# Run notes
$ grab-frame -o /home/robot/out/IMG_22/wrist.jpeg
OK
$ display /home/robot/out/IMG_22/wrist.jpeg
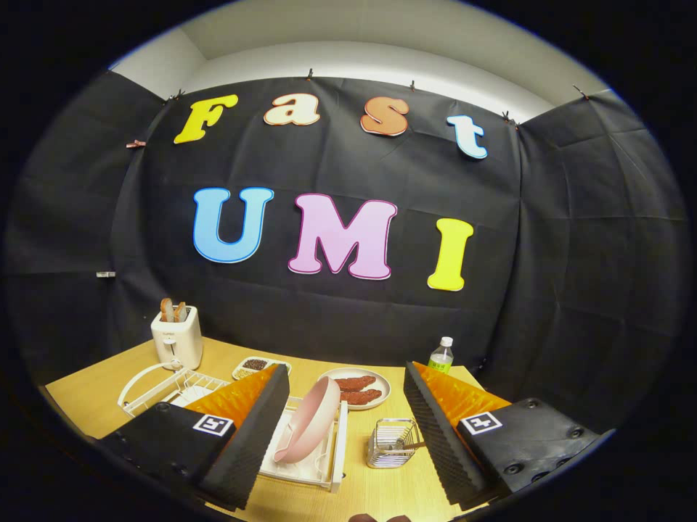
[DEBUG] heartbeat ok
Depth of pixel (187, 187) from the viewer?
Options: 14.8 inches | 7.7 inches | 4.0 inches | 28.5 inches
28.5 inches
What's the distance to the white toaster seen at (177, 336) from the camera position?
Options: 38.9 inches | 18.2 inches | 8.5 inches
18.2 inches
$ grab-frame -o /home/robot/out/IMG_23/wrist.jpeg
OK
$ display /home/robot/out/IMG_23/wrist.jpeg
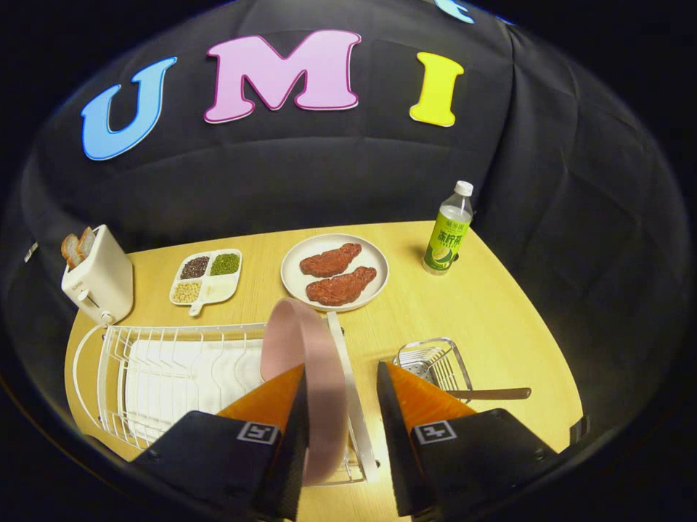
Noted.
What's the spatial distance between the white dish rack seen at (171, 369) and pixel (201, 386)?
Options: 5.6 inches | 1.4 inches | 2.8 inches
2.8 inches
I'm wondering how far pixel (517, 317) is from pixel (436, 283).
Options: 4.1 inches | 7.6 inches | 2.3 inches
7.6 inches
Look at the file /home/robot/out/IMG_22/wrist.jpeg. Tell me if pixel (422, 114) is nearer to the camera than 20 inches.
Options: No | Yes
No
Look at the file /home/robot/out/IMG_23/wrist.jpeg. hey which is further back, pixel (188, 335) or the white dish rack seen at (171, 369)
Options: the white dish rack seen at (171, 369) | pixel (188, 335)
pixel (188, 335)
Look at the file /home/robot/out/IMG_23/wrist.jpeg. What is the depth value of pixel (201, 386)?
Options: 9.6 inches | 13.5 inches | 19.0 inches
9.6 inches
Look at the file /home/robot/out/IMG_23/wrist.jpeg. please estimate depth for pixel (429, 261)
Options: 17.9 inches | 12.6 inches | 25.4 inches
17.9 inches
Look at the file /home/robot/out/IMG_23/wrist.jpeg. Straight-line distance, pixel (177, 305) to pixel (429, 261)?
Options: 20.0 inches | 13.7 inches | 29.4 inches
20.0 inches
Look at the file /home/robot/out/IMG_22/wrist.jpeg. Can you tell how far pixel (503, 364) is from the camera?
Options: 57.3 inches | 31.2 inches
31.2 inches
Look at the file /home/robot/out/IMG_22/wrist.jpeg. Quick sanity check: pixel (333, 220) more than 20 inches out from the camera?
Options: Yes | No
Yes
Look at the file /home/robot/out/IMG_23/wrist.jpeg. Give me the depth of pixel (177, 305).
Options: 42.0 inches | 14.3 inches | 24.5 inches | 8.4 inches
14.3 inches
